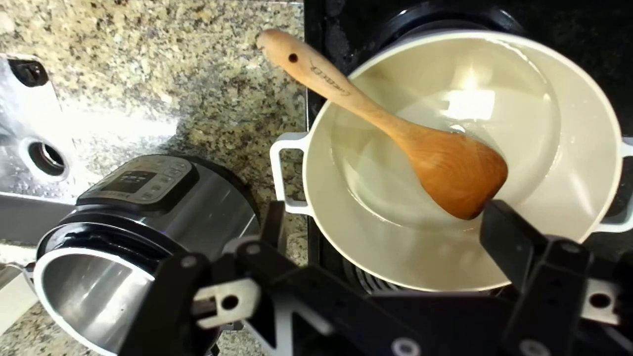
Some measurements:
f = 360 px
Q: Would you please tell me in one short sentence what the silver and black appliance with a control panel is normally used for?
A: It is normally used for cooking food with electric heat.
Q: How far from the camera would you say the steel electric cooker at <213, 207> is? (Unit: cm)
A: 46.4 cm
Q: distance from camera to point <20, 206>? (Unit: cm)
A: 86.6 cm
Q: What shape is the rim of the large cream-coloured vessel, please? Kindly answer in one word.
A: Round
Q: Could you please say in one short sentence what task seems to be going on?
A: The robot gripper seems to be using a wooden utensil to stir the contents of a pot.
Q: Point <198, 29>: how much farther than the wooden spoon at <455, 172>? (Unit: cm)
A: 8.5 cm
